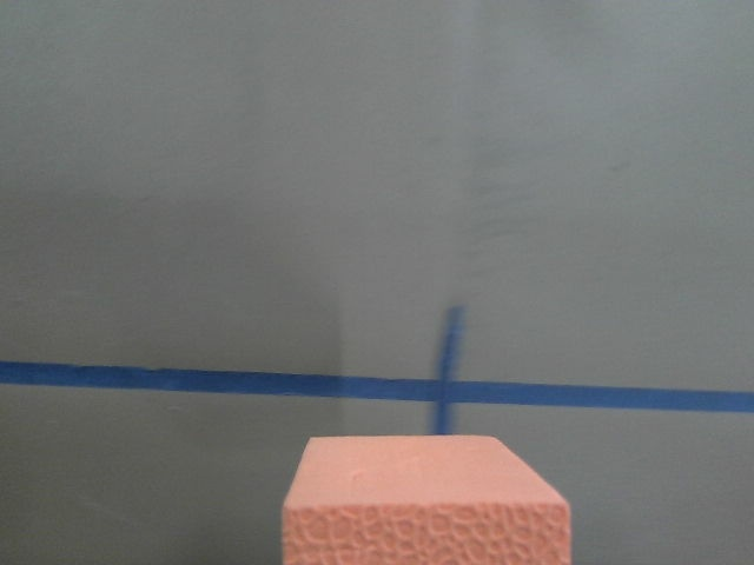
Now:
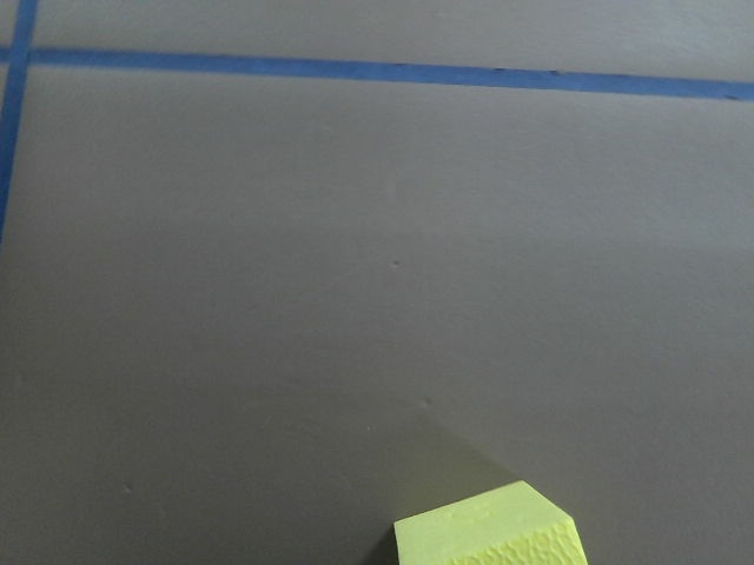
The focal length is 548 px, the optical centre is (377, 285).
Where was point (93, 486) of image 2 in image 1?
out of view
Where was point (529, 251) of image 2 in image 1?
out of view
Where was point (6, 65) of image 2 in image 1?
out of view
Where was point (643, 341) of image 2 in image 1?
out of view
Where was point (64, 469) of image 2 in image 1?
out of view
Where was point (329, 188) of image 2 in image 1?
out of view
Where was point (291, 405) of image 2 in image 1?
out of view
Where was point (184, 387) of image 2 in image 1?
out of view
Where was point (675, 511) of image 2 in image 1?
out of view
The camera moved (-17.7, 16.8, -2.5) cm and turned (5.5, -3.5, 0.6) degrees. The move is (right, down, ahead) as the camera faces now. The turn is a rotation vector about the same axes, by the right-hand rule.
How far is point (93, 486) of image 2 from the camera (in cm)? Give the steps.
Match in image 1: out of view, so can't triangulate
Estimated depth ≈ 24.2 cm
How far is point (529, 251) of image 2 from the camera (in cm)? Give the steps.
Match in image 1: out of view, so can't triangulate
Estimated depth ≈ 25.9 cm
